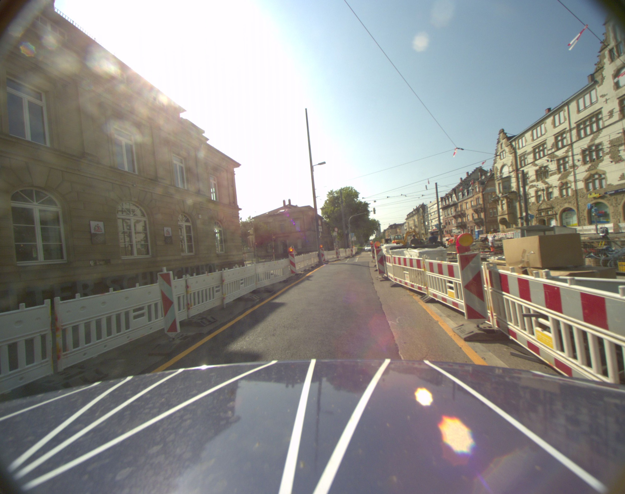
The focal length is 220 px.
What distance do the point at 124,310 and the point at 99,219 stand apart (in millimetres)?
8700

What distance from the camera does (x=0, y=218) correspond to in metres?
6.94

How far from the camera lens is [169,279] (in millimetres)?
12048

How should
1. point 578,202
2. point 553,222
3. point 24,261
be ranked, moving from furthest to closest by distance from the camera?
point 553,222 → point 578,202 → point 24,261

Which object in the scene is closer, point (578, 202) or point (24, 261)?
point (24, 261)

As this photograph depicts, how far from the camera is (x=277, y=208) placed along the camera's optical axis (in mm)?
53335

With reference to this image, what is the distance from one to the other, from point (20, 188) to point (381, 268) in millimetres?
13092

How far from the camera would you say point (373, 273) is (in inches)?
427

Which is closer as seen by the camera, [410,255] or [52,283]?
[410,255]

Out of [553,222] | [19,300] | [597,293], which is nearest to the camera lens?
[597,293]

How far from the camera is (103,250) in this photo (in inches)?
377

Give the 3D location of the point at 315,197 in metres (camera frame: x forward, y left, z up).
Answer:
(18.64, -0.17, 4.37)

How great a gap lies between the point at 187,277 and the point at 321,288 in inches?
368

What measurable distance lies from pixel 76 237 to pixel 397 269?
1228 centimetres

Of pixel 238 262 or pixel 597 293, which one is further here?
pixel 238 262

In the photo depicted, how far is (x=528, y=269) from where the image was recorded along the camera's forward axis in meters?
3.00

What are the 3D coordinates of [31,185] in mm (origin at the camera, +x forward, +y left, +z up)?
(7660, 9844, 2221)

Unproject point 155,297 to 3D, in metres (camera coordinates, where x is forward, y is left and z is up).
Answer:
(3.61, 2.60, -0.79)

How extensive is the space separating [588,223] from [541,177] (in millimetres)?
10969

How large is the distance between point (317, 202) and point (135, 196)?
41.4 ft

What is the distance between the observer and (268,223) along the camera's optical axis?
49.9 m

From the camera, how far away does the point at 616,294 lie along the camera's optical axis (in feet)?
14.7

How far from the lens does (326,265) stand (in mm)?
15759
